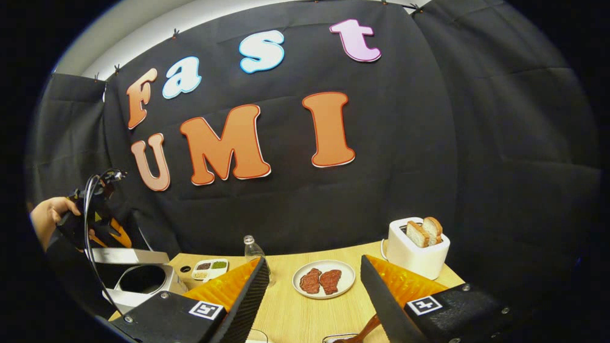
point (463, 226) observed depth ... 61.9 cm
sensor-to-point (274, 69) distance ... 65.7 cm
which nearer point (288, 260) vs point (341, 262) ... point (341, 262)
point (350, 53) depth from viewpoint ... 63.7 cm
point (246, 83) distance from lens ... 66.8 cm
depth to point (354, 155) ... 71.1 cm
